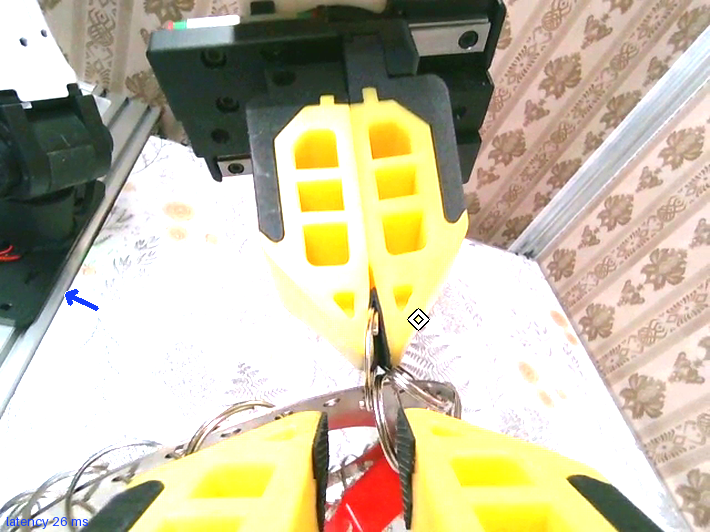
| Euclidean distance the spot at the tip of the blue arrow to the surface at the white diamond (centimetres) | 38.9 |
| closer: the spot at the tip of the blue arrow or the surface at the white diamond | surface at the white diamond |
